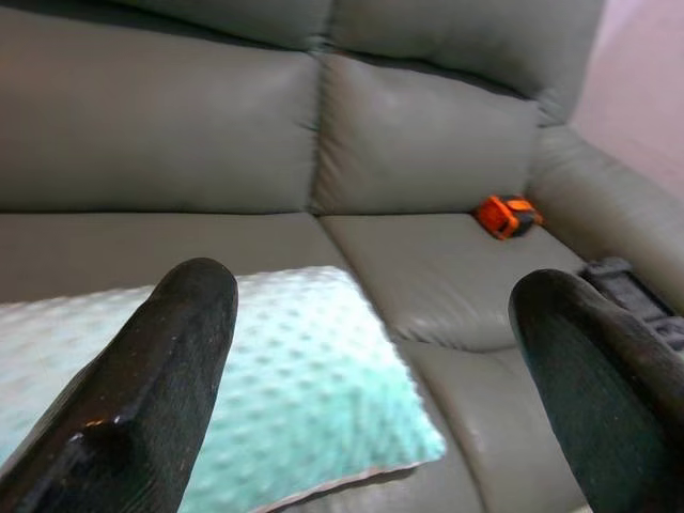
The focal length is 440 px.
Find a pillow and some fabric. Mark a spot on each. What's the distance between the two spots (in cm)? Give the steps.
Pillow: at (319, 412), depth ≈ 36.7 cm
Fabric: at (417, 141), depth ≈ 86.1 cm
Offset in the image plane ≈ 39.6 cm
Depth offset = 86.1 - 36.7 = 49.4 cm
Straight-line distance = √(offset in the image plane² + depth offset²) = √(39.6² + 49.4²) = 63.3 cm
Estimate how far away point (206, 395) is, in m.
0.085
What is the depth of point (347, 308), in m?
0.454
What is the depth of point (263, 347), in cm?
37.7
